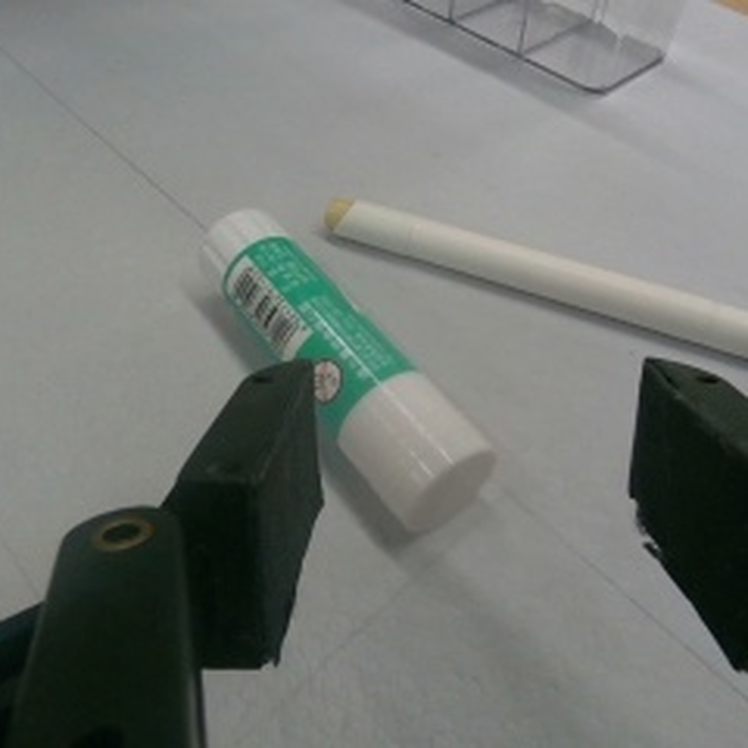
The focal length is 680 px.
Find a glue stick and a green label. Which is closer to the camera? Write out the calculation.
Glue stick: pixel (409, 444), depth ≈ 14.1 cm
Green label: pixel (294, 310), depth ≈ 16.2 cm
Compare the depths: 14.1 < 16.2
Answer: glue stick
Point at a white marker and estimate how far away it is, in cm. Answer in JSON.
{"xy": [565, 282], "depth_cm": 19.7}
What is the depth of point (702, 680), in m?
0.138
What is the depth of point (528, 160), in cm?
25.0
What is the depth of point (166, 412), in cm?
17.1
